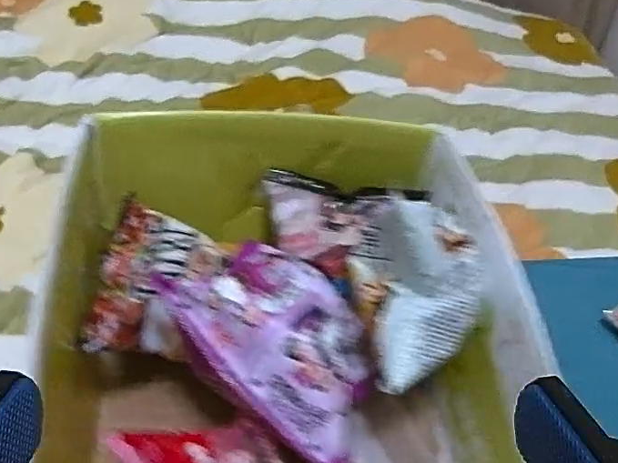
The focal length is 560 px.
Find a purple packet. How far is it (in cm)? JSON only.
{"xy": [268, 334], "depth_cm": 28.5}
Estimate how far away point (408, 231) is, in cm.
31.0
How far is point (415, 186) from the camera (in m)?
0.417
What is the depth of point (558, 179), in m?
0.862
